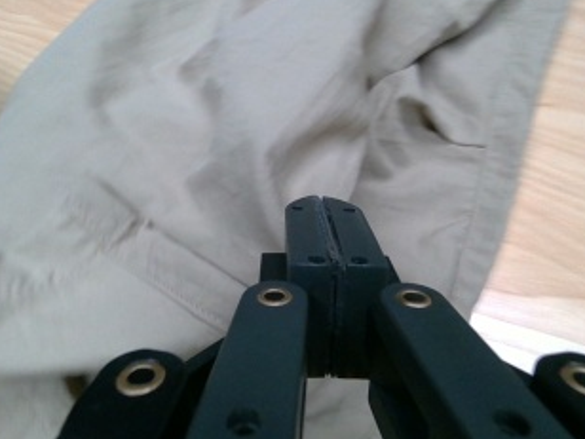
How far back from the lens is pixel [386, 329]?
0.071 meters.

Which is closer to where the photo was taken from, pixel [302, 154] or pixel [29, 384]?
Pixel [29, 384].

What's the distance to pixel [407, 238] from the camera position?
0.177 meters.

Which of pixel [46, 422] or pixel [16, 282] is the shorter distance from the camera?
Pixel [46, 422].

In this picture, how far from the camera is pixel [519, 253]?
0.172 meters.

